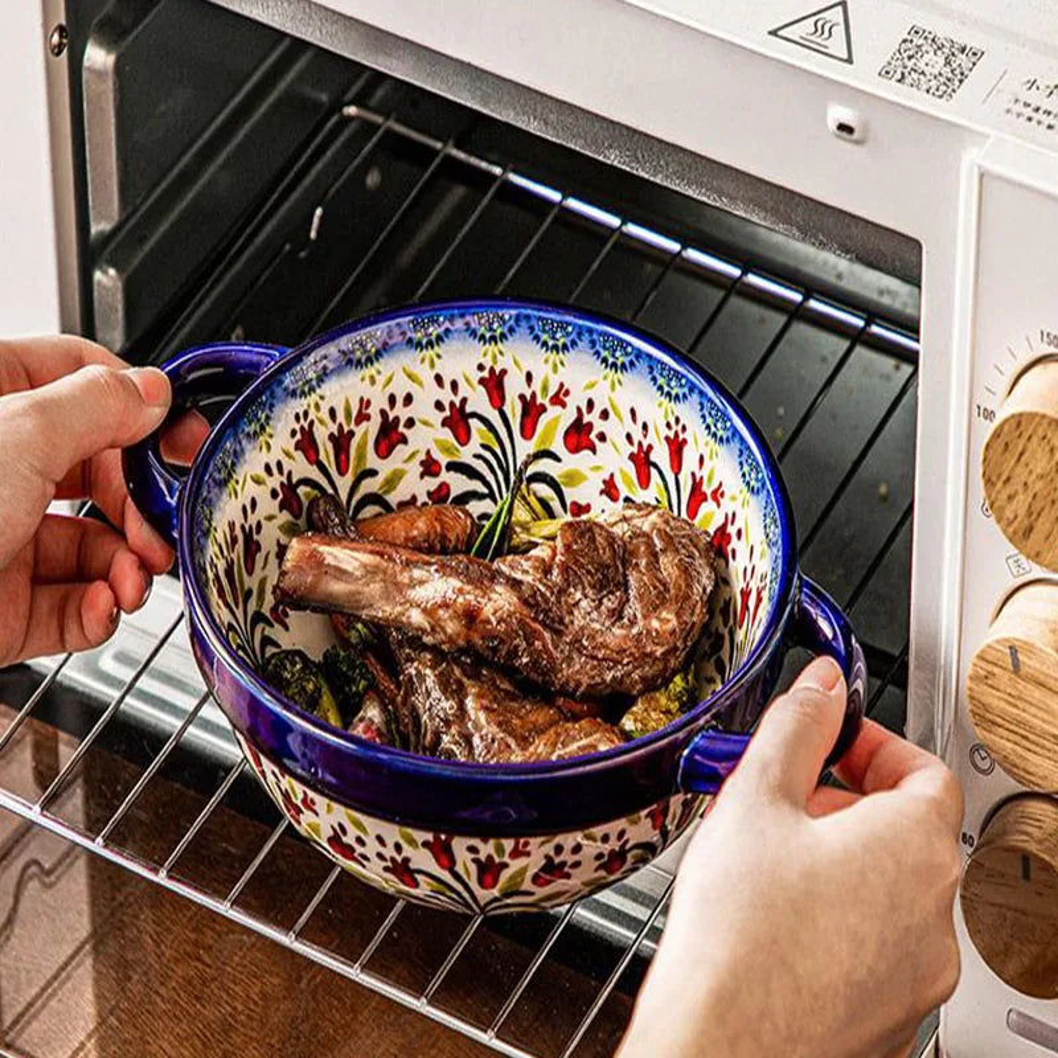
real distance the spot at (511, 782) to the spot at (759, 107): 184 millimetres
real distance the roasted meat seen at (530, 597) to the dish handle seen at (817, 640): 80 millimetres
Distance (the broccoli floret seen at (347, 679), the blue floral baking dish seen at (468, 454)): 84 millimetres
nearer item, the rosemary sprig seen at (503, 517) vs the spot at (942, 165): the spot at (942, 165)
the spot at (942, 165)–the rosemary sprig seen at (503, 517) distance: 197 millimetres
